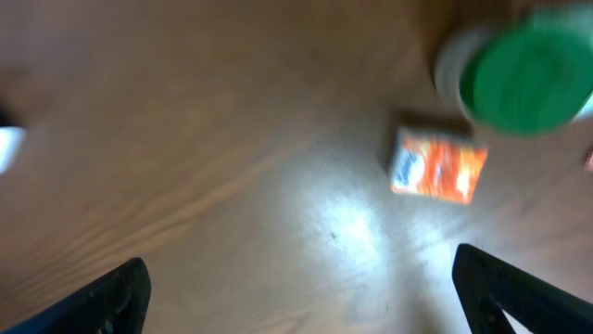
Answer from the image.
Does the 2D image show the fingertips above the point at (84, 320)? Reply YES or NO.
YES
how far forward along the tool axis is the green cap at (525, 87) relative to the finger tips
114 mm
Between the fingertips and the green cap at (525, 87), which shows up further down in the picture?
the fingertips
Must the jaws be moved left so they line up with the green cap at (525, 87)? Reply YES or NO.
NO
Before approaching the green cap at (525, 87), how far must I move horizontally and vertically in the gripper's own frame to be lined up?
right: 141 mm, up: 39 mm
